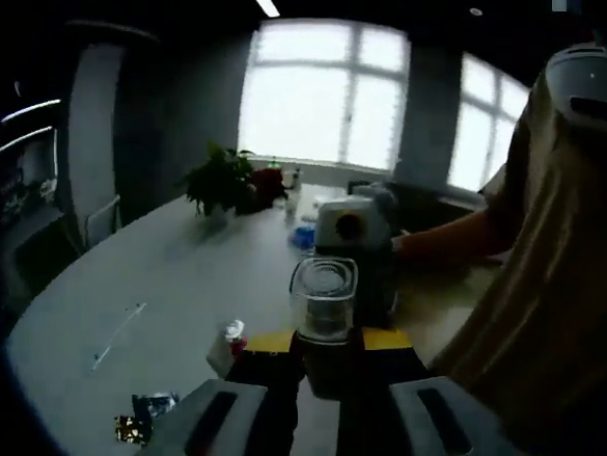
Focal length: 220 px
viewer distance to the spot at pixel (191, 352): 0.40 m
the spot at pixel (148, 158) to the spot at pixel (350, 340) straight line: 3.14 m
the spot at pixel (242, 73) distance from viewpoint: 1.93 m
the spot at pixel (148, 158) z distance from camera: 2.25 m
